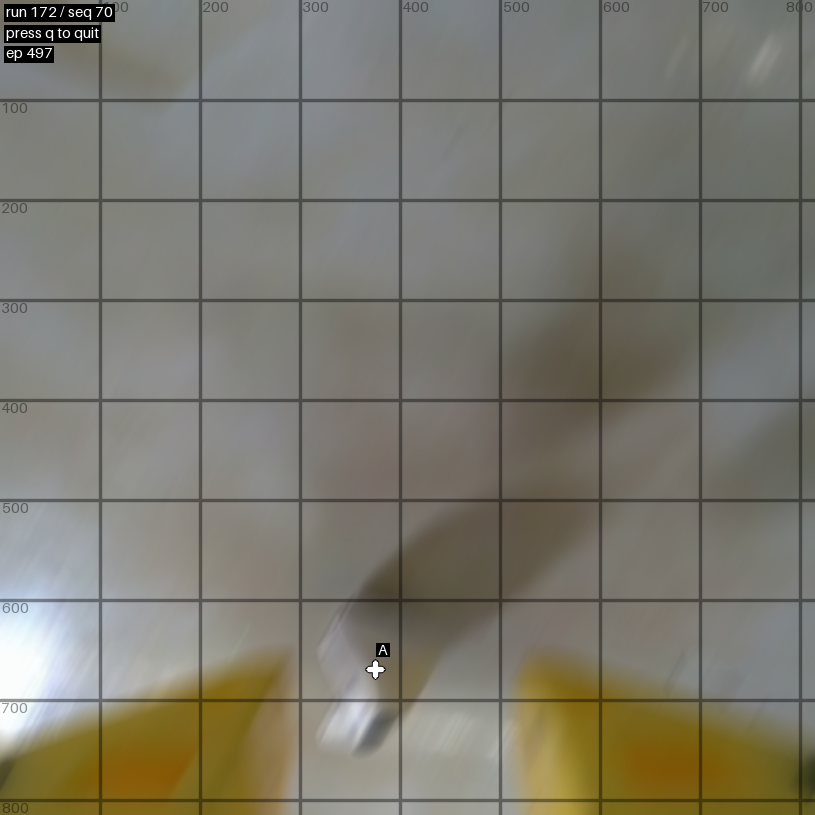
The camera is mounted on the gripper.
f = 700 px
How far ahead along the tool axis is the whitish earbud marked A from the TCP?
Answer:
~0.005 metres
